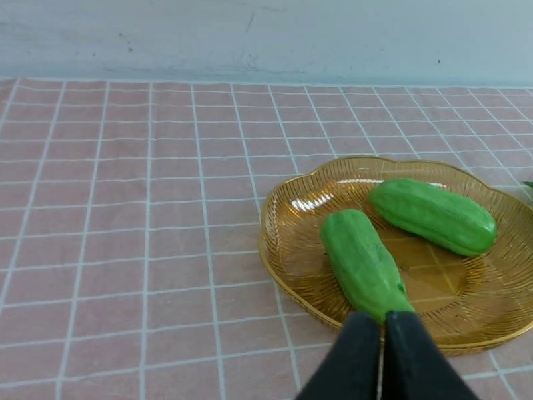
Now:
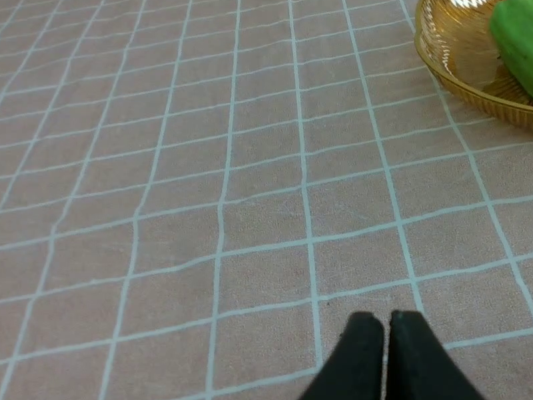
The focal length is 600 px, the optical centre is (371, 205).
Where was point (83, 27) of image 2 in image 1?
out of view
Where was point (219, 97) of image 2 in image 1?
[67, 256]
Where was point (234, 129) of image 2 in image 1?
[79, 294]
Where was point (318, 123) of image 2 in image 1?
[162, 297]
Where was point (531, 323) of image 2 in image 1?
out of view
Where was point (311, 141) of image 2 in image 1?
[153, 316]
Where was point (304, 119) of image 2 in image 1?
[150, 292]
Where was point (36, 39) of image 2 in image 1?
out of view
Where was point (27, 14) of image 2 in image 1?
out of view
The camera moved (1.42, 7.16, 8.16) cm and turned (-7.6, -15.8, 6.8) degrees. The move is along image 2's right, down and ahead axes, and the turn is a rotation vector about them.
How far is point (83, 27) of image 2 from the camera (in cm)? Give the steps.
Match in image 1: out of view, so can't triangulate
Depth ~ 56.3 cm
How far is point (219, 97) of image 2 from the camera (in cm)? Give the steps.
Match in image 1: (67, 256)
Lens distortion: small
With the camera's turn undone = (67, 256) rotated by (7.6, 15.8, -6.8) degrees = (257, 198)
Disparity in y = 198 - 97 = 101 px
Pixels from centre = 198 - 205 = -7 px
Depth = (focal length * move down - pixels from centre * move ahead) / disparity = (600 * 7.16 - (-7) * 8.16) / 101 = (4296 - (-57.12)) / 101 = 4353.12 / 101 = 43.1 cm
